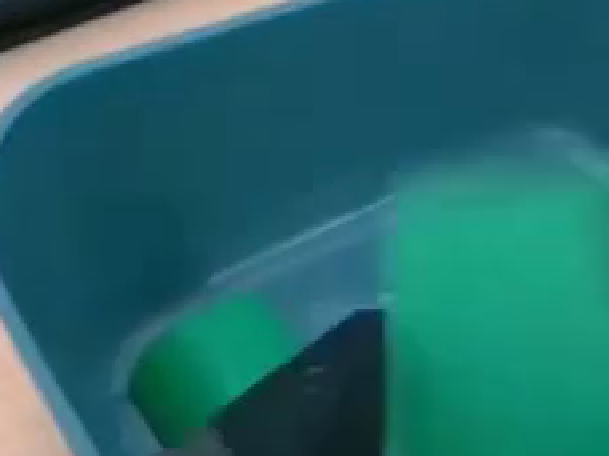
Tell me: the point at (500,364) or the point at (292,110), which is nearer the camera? the point at (500,364)
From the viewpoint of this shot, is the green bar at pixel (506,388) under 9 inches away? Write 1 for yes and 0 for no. 1
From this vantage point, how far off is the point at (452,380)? 4.1 inches
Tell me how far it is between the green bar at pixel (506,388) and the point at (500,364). 0.1 inches
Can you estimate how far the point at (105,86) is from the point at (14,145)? 0.9 inches
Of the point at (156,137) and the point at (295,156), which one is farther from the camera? the point at (295,156)
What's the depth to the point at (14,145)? 6.0 inches
